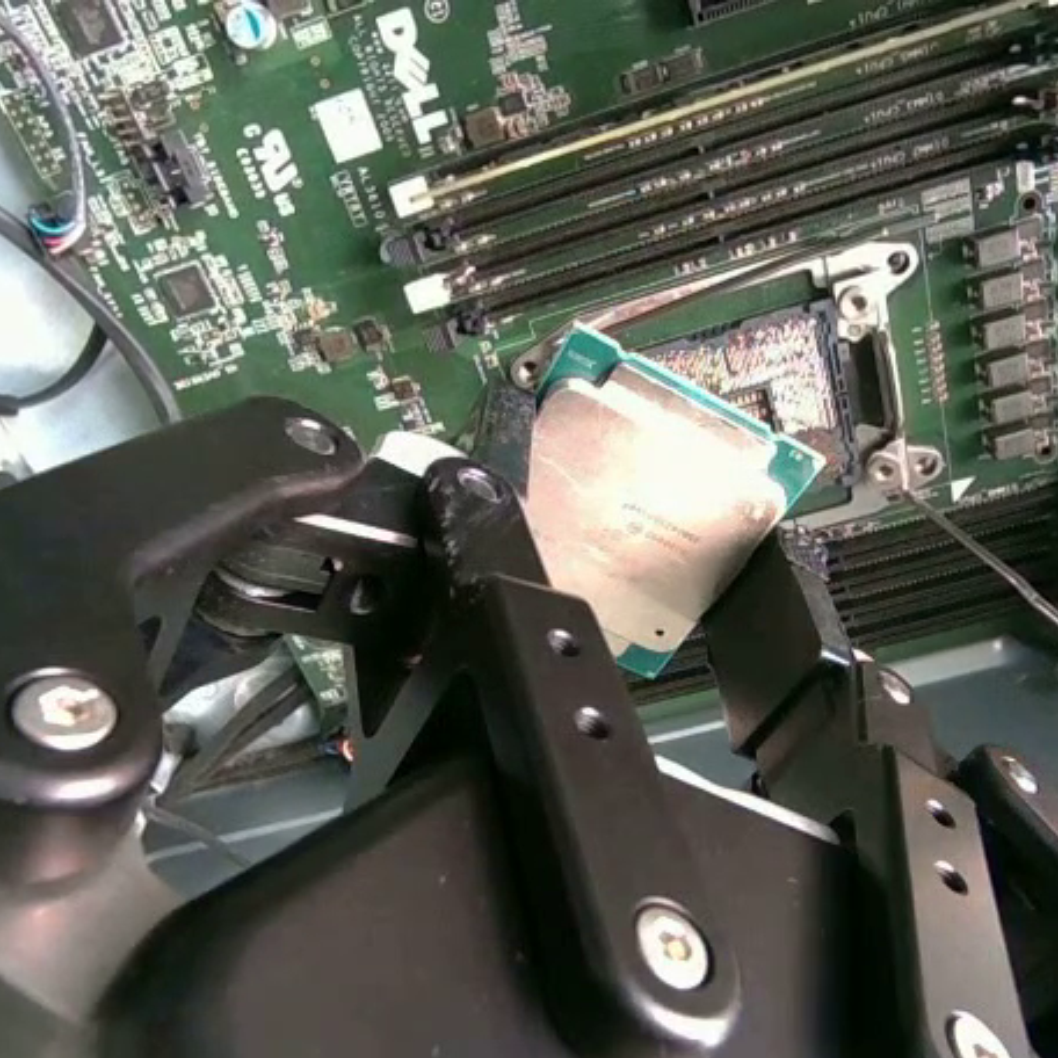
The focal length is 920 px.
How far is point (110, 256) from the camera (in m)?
0.22
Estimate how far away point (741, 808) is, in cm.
9.1
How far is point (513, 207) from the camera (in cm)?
21.1
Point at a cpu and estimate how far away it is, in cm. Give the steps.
Location: (650, 499)
Endpoints: (536, 410), (736, 570)
Span in pixels = √((736 - 536)² + (570 - 410)²) = 256 px
Real span ≈ 4.1 cm
Distance from the camera = focal length × real span / span in pixels = 920 × 4.1 / 256 = 14.7 cm
